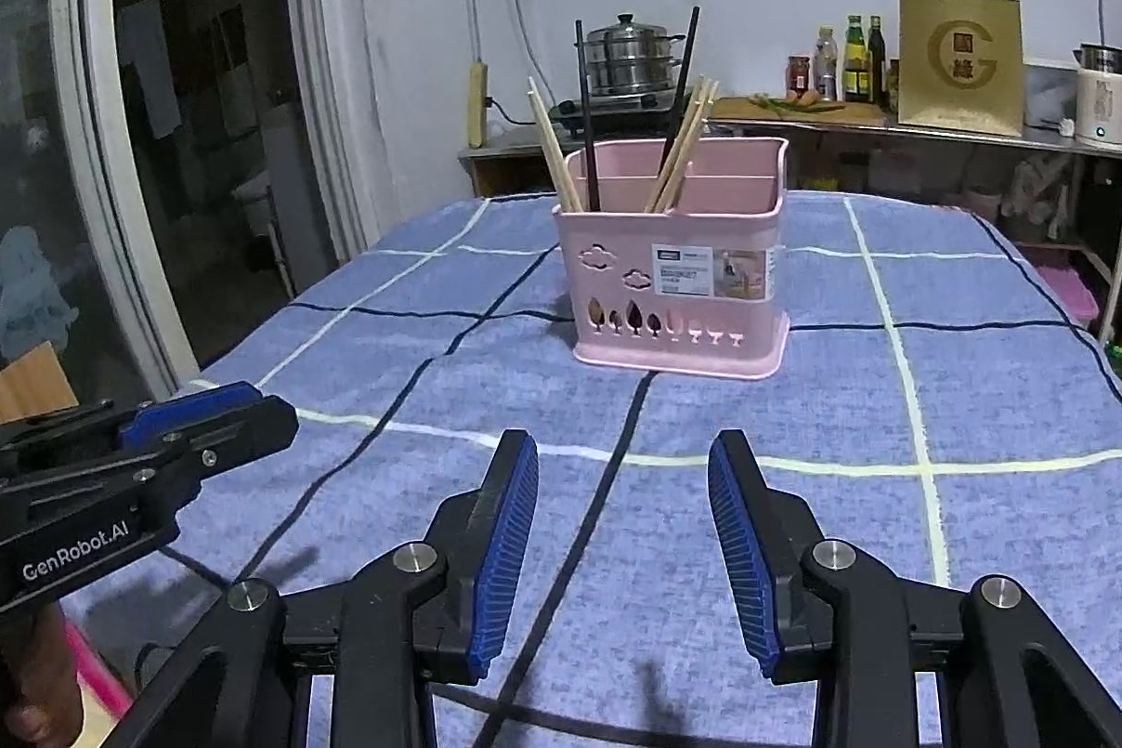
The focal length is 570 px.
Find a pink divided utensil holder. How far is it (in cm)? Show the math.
Position in the image: (702, 320)
Edges: (564, 260), (776, 257)
Apparent size = √((776 - 564)² + (260 - 257)²) = 212 px
True size ≈ 13.8 cm
Depth = focal length · true size / apparent size = 570 · 13.8 / 212 = 37.1 cm
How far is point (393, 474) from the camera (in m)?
0.306
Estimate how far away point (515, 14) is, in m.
1.606
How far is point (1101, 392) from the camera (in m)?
0.272
